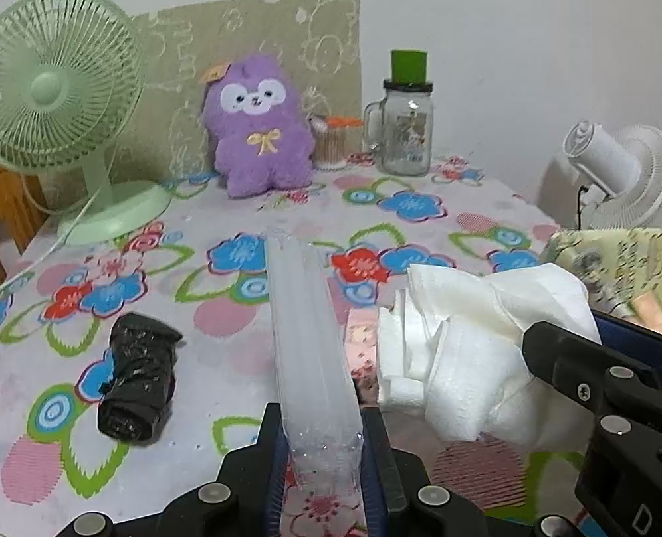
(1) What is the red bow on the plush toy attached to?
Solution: The bow is yellow, and it's on the toy's front.
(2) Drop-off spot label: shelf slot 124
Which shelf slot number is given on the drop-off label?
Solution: The label gives shelf slot 124.
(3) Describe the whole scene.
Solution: A table with a colourful floral covering stands against a wall, with various household items spread over it. Dark gripper parts reach in from the bottom and right, with a long translucent strip between the jaws at the bottom. A fan stands on the left, and another is partly visible on the right.
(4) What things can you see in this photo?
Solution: There are two fans, a plush toy, a glass jar with a lid, a small container, a black rolled-up bundle, a clear plastic-looking strip, a white cloth, a small pink item and a patterned item on the right, along with parts of a gripper.
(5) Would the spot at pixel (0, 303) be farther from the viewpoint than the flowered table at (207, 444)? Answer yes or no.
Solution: Yes.
